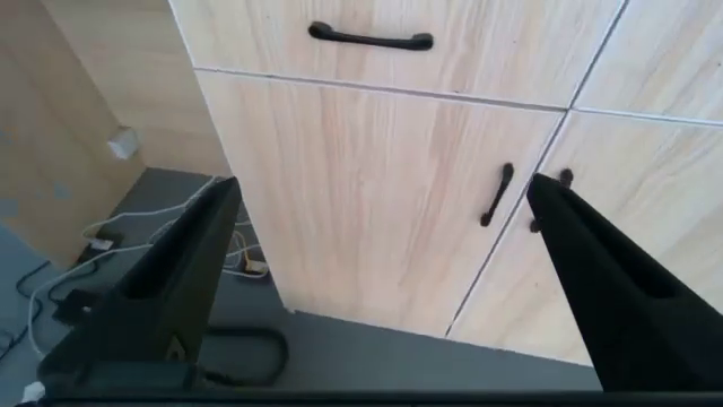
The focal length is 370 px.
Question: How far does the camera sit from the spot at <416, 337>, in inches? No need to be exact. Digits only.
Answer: 42

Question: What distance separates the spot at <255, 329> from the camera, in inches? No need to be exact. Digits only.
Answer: 43

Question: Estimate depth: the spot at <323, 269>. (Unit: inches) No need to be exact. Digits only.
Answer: 33

